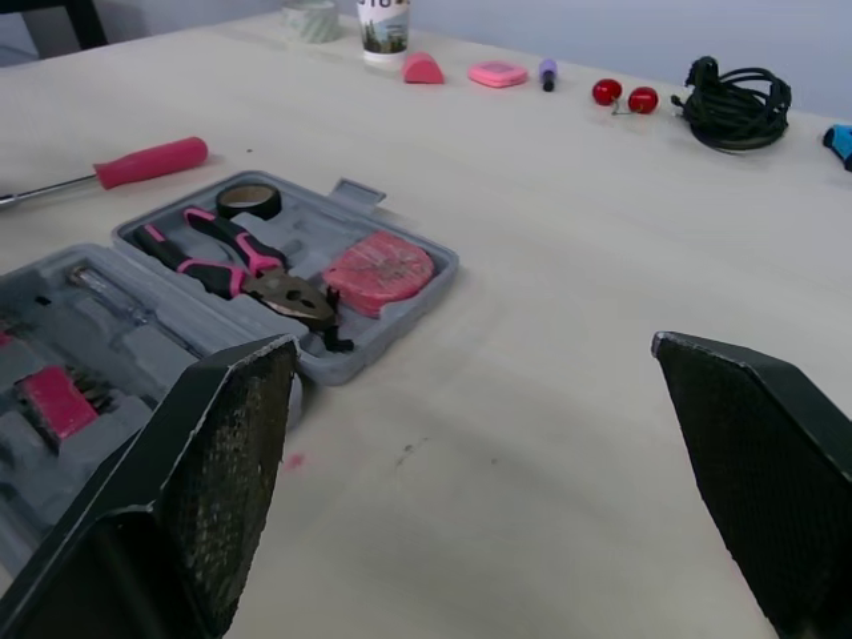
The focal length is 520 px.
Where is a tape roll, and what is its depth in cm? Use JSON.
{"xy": [312, 20], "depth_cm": 67.1}
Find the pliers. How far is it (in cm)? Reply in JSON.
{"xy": [290, 296], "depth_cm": 28.3}
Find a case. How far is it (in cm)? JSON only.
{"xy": [131, 336], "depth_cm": 25.6}
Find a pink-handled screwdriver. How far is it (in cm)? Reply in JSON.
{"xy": [184, 153], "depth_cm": 41.2}
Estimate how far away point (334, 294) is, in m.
0.285
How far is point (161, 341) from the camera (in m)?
0.254
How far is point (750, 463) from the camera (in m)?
0.073
